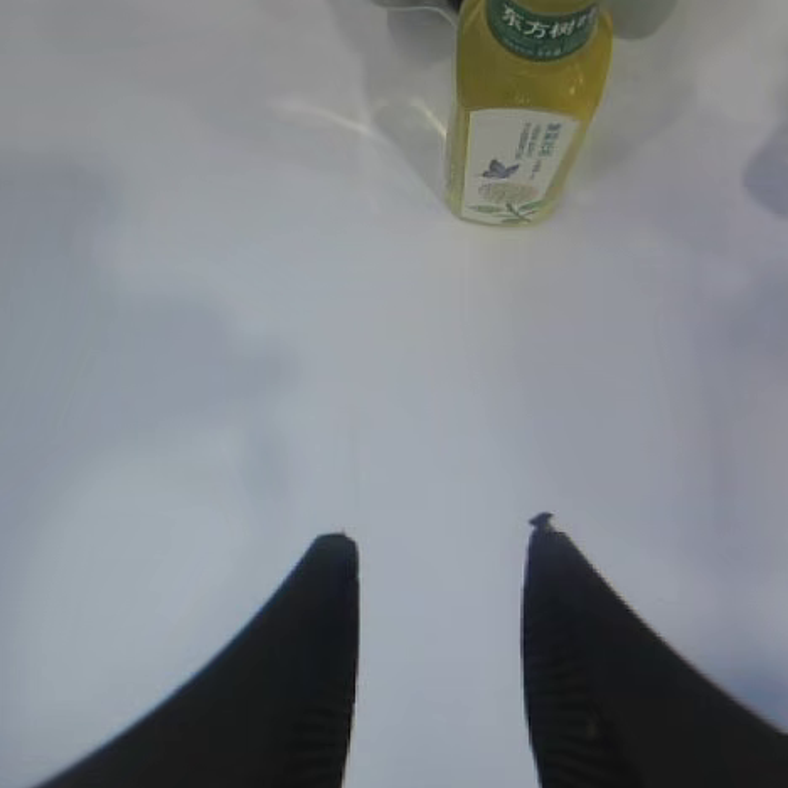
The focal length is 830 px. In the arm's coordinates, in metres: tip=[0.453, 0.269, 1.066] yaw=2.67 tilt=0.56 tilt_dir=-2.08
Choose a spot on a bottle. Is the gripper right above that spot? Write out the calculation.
Bottle: at (534, 56)
Spot straight below the gripper: (415, 551)
Offset right in the image ≈ 0.040 m
Offset up in the image ≈ 0.181 m
Image right, in the arm's axes = (cos(yaw), sin(yaw)) = (cos(2.67), sin(2.67)) = (-0.891, 0.454)
Image up, in the arm's axes = (-sin(yaw), cos(yaw)) = (-0.454, -0.891)
Move = offset right * image right + offset up * image up = 0.040 * (-0.891, 0.454) + 0.181 * (-0.454, -0.891) = (-0.118, -0.143) m
New position = tip + move = (0.453, 0.269) + (-0.118, -0.143) = (0.335, 0.126) m
Length of the move = sqrt((-0.118)^2 + (-0.143)^2) = 0.185 m
Lined up (within 0.02 m)? 0.185 >= 0.02, so no
